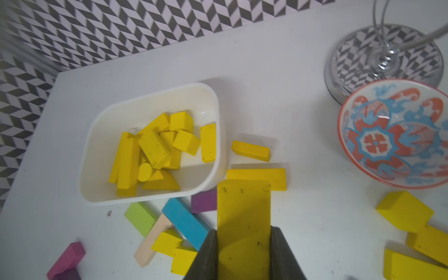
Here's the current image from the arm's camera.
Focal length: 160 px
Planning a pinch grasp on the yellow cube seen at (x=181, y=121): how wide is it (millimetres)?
41 mm

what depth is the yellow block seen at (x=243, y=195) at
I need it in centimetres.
8.5 cm

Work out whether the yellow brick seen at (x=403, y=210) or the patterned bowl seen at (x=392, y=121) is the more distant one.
the patterned bowl

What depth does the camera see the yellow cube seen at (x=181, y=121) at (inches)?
11.0 in

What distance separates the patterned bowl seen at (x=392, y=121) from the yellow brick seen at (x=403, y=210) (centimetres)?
11.0 cm

